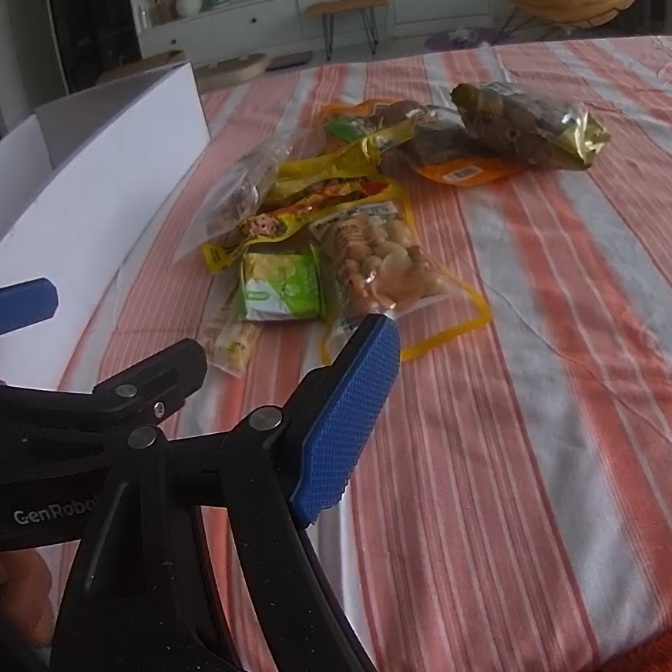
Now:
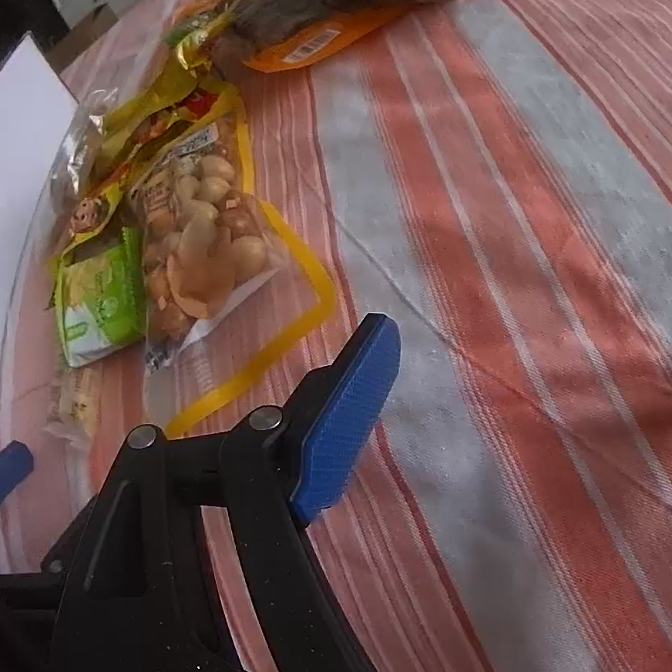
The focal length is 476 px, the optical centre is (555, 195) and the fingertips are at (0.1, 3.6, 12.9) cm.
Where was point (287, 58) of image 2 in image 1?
[445, 177]
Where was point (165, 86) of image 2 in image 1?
[345, 164]
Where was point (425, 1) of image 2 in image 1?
[536, 164]
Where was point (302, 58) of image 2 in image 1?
[456, 180]
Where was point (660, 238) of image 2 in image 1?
out of view
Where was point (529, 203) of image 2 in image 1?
[604, 292]
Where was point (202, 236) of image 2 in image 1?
[400, 264]
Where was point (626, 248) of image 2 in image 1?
[654, 320]
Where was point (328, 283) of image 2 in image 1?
[485, 309]
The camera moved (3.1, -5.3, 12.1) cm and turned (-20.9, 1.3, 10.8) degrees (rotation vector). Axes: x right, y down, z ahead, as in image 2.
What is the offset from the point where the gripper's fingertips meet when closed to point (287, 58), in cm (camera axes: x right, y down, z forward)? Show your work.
Same point in image 1: (445, 177)
Lens distortion: too large to triangulate
Depth by eye ≈ 20.6 cm
Right of the camera ≈ -13.5 cm
Down from the camera ≈ -6.9 cm
From the fingertips = (right, down, depth) - fingertips = (-13.5, -6.9, 20.6) - (0.1, 3.6, 12.9) = (-13.6, -10.5, 7.7) cm
Would closing now pinch that exact spot? no
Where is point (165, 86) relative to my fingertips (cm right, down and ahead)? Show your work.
Same point in image 1: (345, 164)
Lens distortion: too large to triangulate
Depth by eye ≈ 19.2 cm
Right of the camera ≈ -21.5 cm
Down from the camera ≈ -6.0 cm
From the fingertips = (right, down, depth) - fingertips = (-21.5, -6.0, 19.2) - (0.1, 3.6, 12.9) = (-21.6, -9.6, 6.3) cm
Would closing now pinch that exact spot? no
